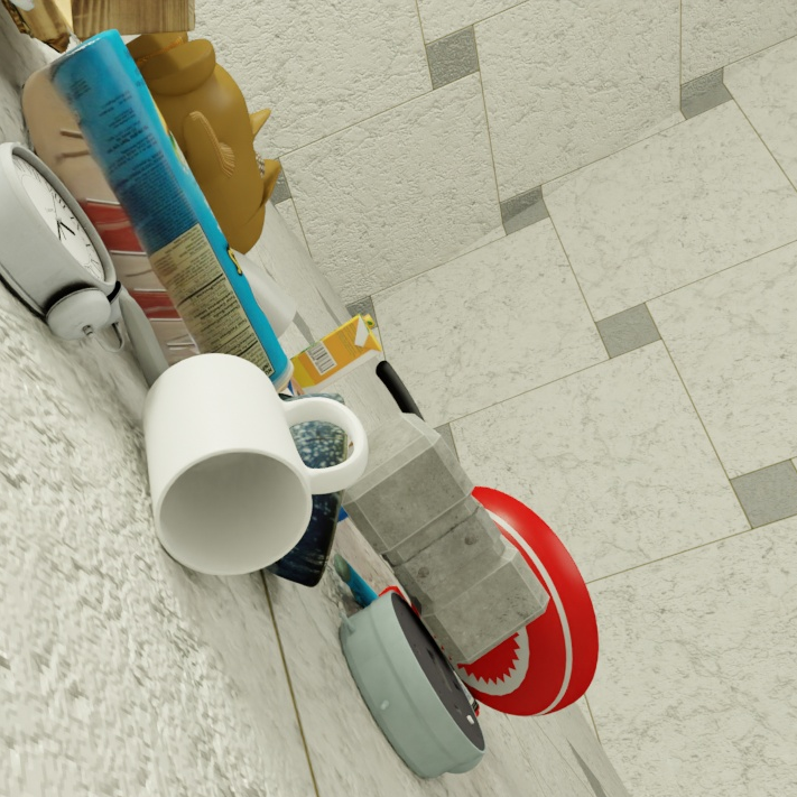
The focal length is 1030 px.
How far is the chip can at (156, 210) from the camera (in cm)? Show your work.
Opposite edges: (94, 36), (282, 393)
Real size across the view: about 23.9 cm
Size in pixels = sqrt((282 - 94)^2 + (393 - 36)^2) = 403 px
Distance = focal length * real size / size in pixels = 1030 * 23.9 / 403 = 61.1 cm
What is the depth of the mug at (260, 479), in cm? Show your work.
Opposite edges: (146, 463), (367, 463)
Real size across the view: about 11.1 cm
Size in pixels = 367 - 146 = 221 px
Distance = focal length * real size / size in pixels = 1030 * 11.1 / 221 = 51.7 cm
